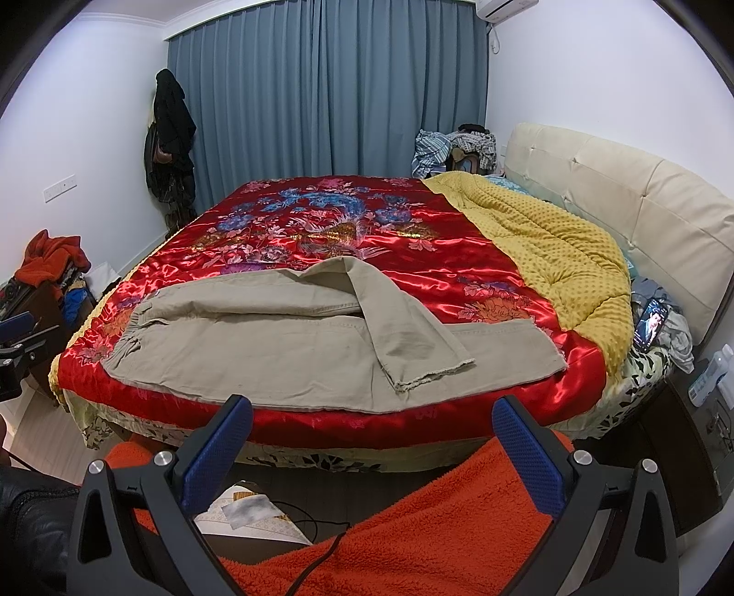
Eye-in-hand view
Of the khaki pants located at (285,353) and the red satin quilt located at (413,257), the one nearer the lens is the khaki pants.
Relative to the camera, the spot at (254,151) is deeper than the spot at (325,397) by 1997 millimetres.
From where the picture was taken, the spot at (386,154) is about 2765 millimetres away.
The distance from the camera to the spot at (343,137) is 2614 millimetres.
